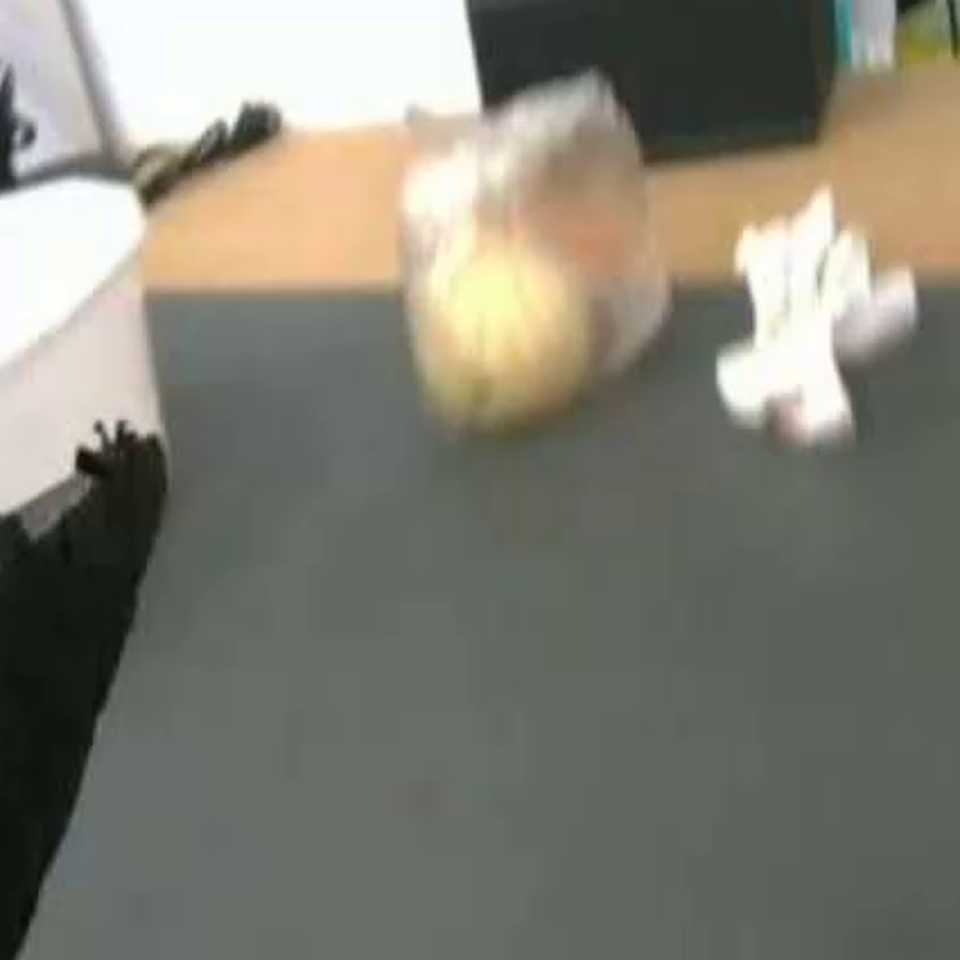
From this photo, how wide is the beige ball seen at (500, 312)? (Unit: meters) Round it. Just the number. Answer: 0.07
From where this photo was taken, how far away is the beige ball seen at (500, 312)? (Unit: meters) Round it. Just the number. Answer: 0.42
